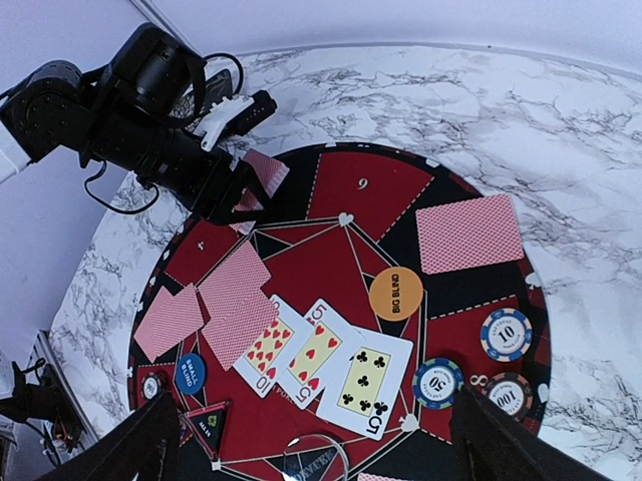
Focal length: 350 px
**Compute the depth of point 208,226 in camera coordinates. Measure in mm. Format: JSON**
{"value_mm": 442}

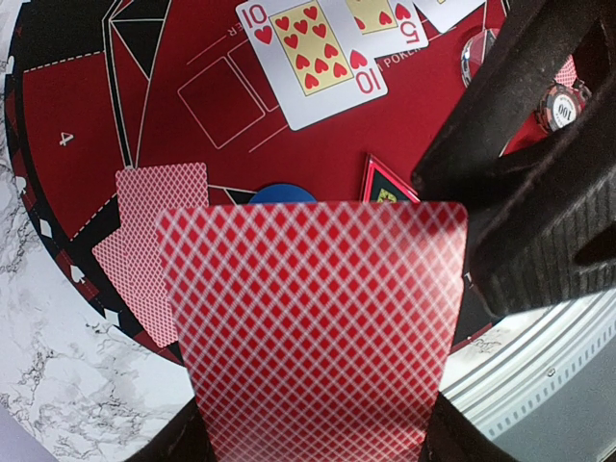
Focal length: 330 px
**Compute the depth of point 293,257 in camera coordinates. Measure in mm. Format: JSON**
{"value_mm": 61}

